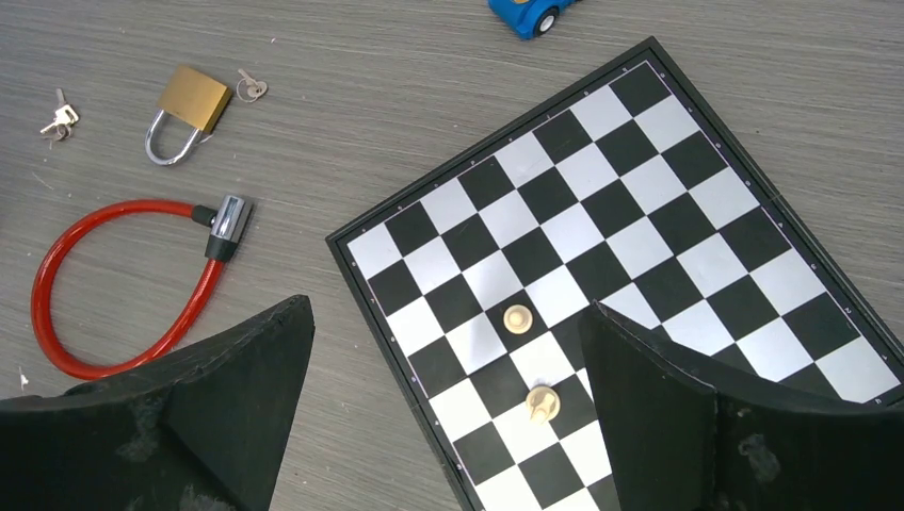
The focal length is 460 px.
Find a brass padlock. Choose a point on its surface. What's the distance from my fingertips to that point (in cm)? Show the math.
Where the fingertips would meet: pixel (445, 309), depth ≈ 14.9 cm
Brass padlock: pixel (196, 96), depth ≈ 44.6 cm
Forward = object depth - fingertip depth = 44.6 - 14.9 = 29.7 cm
Right of the fingertips ≈ -24.9 cm
Down from the fingertips ≈ -17.4 cm
Total distance = √(forward² + right² + down²) = √(29.7² + (-24.9)² + (-17.4)²) = 42.5 cm
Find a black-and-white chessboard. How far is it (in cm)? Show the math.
Location: (610, 204)
Edges: (426, 432), (789, 209)
Span in pixels = √((789 - 426)² + (432 - 209)²) = 426 px
Physical span ≈ 31.3 cm
Depth = focal length · physical span / span in pixels = 460 · 31.3 / 426 = 33.8 cm
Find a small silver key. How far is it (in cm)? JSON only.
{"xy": [64, 116], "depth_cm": 49.0}
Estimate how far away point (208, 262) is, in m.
0.417
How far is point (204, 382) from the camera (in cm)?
8.5
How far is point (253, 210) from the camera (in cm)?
43.3
